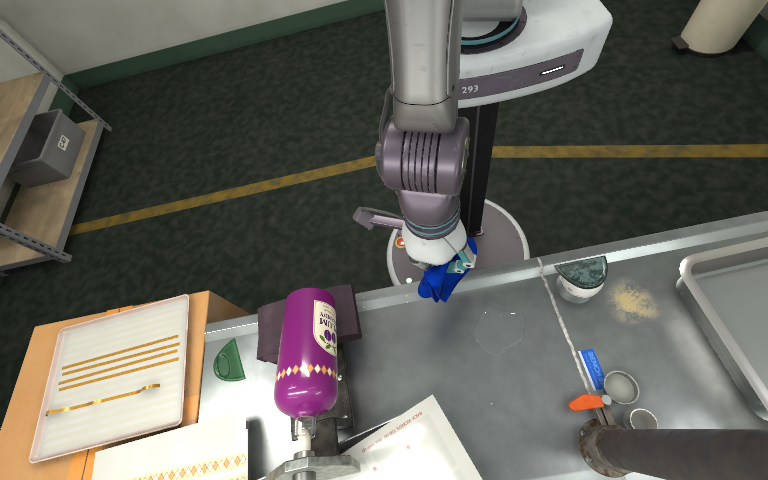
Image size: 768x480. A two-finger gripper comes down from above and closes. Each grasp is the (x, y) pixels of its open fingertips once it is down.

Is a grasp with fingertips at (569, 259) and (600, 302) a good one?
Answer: Yes

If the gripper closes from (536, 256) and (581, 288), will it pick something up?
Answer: No

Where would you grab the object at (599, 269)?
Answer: [[574, 259], [589, 304]]

